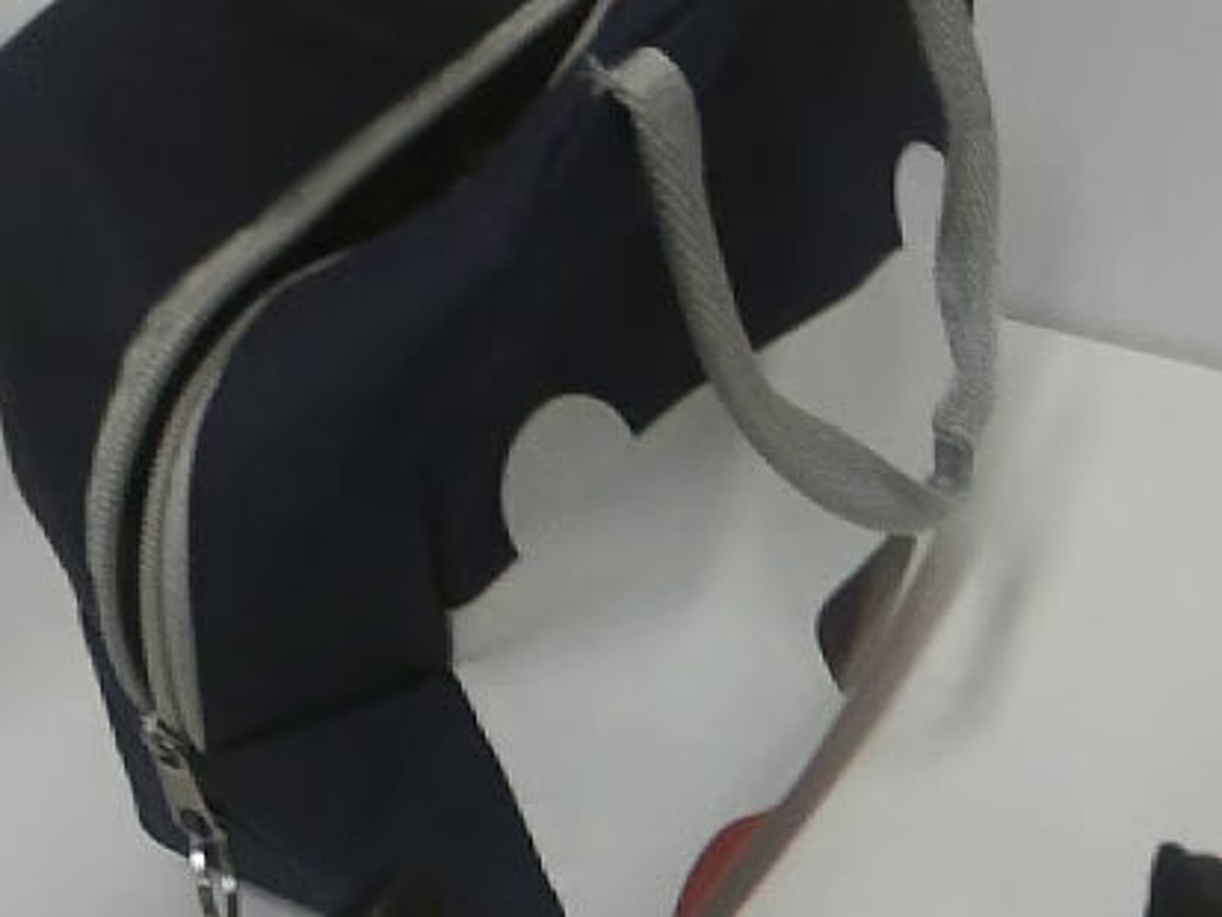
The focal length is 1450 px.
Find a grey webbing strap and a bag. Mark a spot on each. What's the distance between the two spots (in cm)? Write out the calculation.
Grey webbing strap: at (809, 451), depth ≈ 30.1 cm
Bag: at (303, 252), depth ≈ 26.0 cm
Gap across the image ≈ 9.5 cm
Depth gap = 30.1 − 26.0 = 4.1 cm
Straight-line distance = √(gap across the image² + depth gap²) = √(9.5² + 4.1²) = 10.3 cm
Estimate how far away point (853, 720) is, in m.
0.413
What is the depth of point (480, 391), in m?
0.266
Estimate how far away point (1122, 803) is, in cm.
39.1
